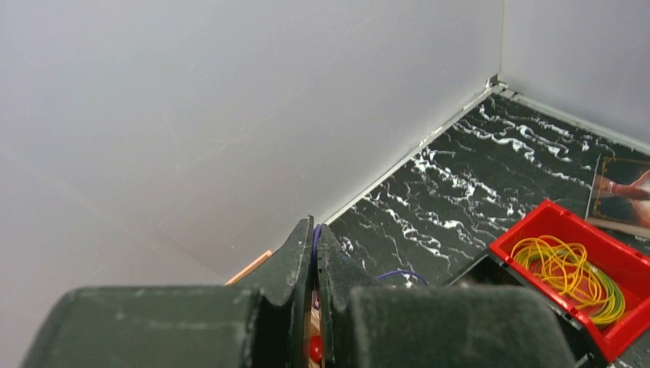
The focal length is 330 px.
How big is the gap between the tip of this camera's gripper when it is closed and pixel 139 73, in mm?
381

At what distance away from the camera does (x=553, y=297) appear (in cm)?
41.7

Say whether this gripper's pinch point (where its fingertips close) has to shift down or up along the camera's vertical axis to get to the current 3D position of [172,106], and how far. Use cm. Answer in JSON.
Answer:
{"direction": "up", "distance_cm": 12.8}

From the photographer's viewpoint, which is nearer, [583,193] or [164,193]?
[164,193]

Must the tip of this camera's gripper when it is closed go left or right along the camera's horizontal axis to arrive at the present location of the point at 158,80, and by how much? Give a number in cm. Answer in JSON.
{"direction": "left", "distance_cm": 20.7}

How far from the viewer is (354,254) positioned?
2.113ft

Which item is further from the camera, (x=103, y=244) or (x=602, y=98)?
(x=602, y=98)

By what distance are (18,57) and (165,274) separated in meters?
0.389

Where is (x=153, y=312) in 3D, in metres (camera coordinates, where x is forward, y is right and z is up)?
(0.032, -0.016, -0.012)

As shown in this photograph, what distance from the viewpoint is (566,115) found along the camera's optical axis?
654mm

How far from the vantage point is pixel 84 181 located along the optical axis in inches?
17.55

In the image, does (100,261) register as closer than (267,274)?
No

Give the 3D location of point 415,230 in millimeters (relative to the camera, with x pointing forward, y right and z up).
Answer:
(627, 182, -82)

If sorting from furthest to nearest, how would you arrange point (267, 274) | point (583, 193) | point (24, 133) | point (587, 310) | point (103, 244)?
point (583, 193)
point (103, 244)
point (587, 310)
point (24, 133)
point (267, 274)

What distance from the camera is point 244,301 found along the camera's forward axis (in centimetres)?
3.5

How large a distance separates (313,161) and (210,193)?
198 mm

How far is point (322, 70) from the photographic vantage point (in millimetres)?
541

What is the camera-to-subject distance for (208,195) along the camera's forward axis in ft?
1.827

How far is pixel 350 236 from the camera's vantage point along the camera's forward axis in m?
0.666

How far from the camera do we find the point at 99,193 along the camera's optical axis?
1.524 feet

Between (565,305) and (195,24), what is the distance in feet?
1.907

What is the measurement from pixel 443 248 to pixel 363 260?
14.6cm

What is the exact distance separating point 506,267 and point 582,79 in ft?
1.386

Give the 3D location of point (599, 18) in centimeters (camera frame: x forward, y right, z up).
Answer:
(53.3, 45.6, 27.5)

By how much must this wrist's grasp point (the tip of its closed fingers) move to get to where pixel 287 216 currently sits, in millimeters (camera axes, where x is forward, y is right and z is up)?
(527, -61, -42)

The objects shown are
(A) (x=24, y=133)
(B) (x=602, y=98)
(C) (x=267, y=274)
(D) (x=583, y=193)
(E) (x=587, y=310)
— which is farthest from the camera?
(B) (x=602, y=98)

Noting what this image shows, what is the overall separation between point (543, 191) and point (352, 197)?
357 millimetres
